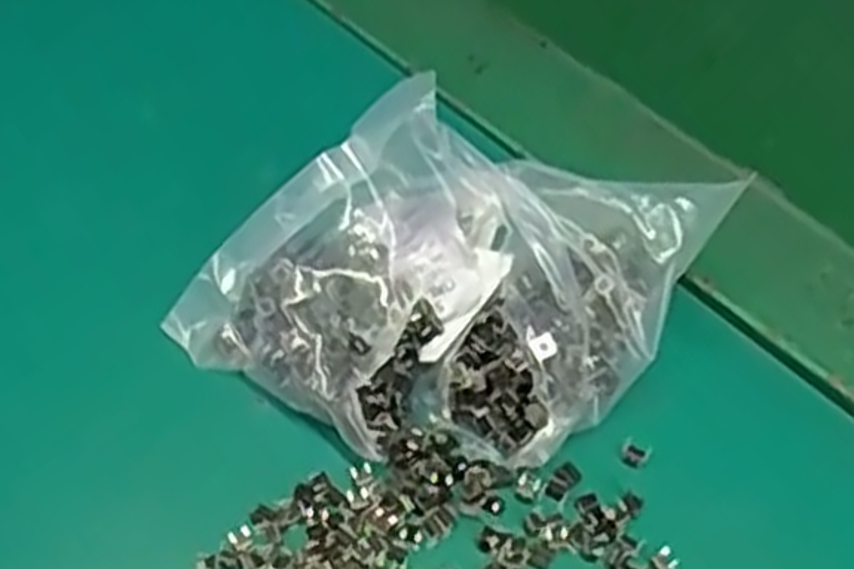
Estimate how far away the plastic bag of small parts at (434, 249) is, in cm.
34.5
